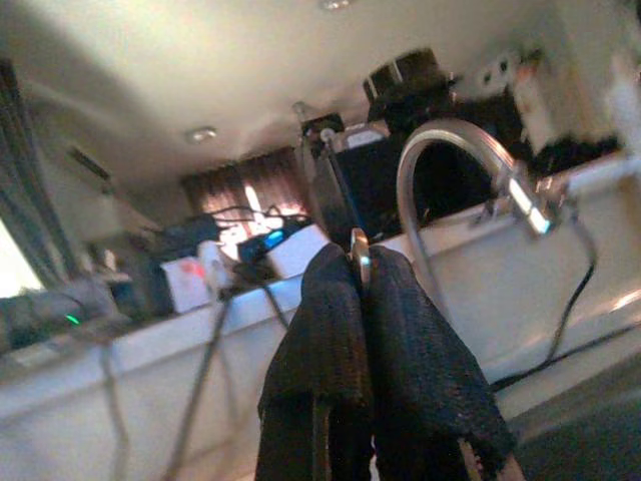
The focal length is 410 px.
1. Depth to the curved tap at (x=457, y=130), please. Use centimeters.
Depth: 32.6 centimeters.
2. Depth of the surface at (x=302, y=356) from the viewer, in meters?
0.063 meters.
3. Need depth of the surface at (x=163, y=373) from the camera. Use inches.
I'd estimate 16.9 inches.
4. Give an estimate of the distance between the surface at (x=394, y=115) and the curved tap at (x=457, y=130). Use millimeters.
About 369 millimeters.
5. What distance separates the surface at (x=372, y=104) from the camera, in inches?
Approximately 27.7 inches.
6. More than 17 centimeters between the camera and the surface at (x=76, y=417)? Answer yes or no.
Yes
